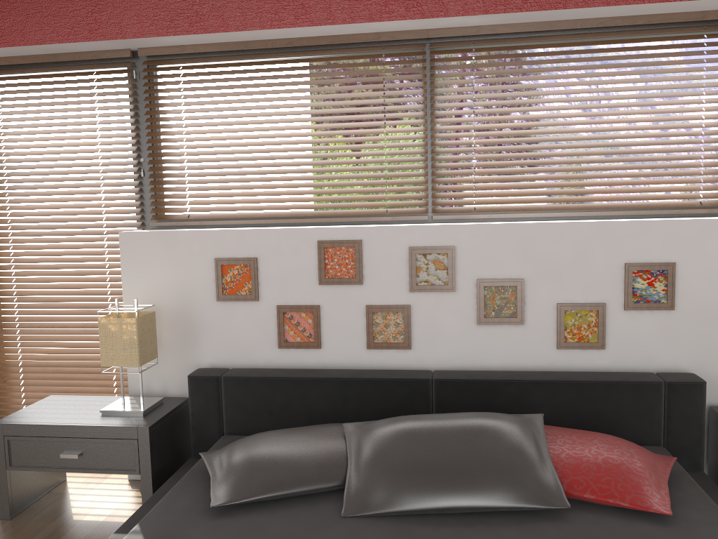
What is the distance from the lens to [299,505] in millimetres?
2052

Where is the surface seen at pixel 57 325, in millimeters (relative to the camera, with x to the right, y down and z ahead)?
(-1605, 301, 3314)

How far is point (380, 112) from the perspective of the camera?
3032 mm

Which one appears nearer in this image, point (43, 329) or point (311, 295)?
point (311, 295)

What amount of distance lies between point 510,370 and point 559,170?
952 mm

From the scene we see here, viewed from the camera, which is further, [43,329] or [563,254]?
[43,329]

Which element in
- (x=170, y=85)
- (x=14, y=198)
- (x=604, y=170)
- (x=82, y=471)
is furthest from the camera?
(x=14, y=198)

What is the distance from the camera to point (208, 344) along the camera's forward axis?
2914mm

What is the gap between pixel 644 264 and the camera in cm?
260

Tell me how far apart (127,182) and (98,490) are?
1.50 meters

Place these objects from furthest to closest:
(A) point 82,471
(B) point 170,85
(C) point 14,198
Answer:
(C) point 14,198
(B) point 170,85
(A) point 82,471

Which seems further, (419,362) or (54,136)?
(54,136)

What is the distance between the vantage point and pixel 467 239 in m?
2.70

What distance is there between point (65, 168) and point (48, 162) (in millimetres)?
100

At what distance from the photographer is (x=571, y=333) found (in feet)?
8.79

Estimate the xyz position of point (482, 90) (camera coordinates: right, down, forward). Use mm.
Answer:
(572, -833, 2890)

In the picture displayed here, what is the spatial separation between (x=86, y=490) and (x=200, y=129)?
1.83 meters

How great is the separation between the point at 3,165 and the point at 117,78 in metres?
0.79

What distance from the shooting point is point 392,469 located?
201 cm

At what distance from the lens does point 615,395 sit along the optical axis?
2497 millimetres

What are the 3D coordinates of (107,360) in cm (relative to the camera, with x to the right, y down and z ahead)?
(-108, 39, 266)

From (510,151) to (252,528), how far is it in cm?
201

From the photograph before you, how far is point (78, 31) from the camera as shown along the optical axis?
9.69ft
